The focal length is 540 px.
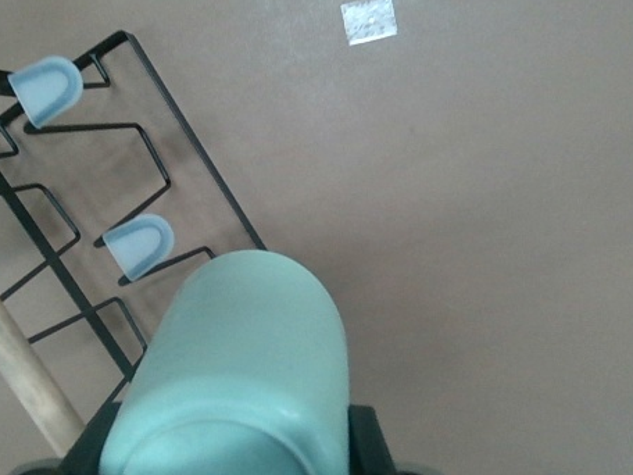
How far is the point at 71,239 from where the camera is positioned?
0.354 m

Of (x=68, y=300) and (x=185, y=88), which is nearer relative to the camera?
(x=185, y=88)

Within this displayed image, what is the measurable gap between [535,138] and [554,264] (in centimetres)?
8.0

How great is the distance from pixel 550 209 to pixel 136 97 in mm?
268

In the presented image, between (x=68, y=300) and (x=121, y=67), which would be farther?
(x=68, y=300)

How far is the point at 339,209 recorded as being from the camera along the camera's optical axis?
34.5 centimetres

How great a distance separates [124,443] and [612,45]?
0.335m

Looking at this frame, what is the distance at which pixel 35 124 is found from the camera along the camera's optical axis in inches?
8.47

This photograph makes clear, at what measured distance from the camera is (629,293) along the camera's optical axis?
1.146 feet

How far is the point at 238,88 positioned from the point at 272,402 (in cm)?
25.6

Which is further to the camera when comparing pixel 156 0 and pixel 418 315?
pixel 418 315

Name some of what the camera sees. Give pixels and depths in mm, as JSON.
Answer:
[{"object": "holder", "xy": [143, 246], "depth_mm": 231}, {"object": "cup", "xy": [233, 404], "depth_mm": 112}]

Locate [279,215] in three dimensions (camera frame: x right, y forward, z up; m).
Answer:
(-0.024, 0.347, 0.014)

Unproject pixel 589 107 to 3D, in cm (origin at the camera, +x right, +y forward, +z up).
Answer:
(16.1, 32.8, 7.7)

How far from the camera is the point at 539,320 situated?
355 millimetres

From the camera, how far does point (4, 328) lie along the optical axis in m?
0.189

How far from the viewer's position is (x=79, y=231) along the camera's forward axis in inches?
13.88

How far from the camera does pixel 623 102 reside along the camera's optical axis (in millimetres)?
326
